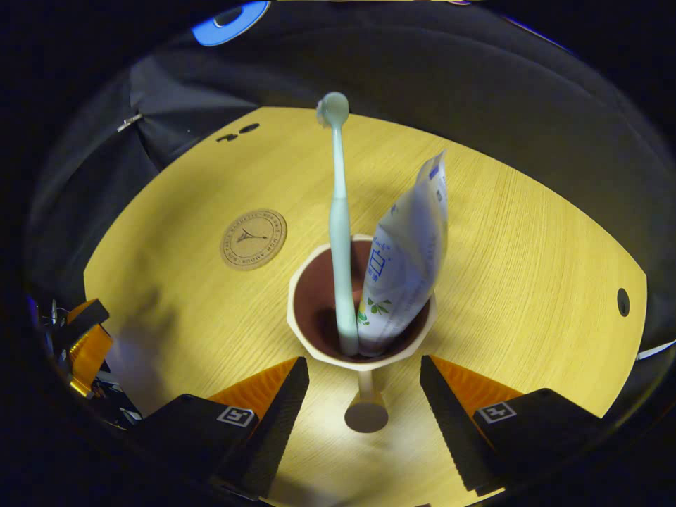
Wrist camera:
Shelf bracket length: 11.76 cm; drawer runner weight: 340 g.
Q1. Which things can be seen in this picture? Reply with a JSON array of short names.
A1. ["toothbrush", "white packet", "cup", "round coaster", "wooden table", "dark cloth wall", "gripper fingers", "blue ring-shaped object"]

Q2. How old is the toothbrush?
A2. Can't tell from the photo.

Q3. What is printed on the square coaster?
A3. The coaster is round, not square; it has a dark emblem ringed by lettering.

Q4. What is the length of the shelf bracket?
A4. The shelf bracket is 11.76 cm long.

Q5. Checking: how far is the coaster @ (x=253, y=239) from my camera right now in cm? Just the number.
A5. 26.2

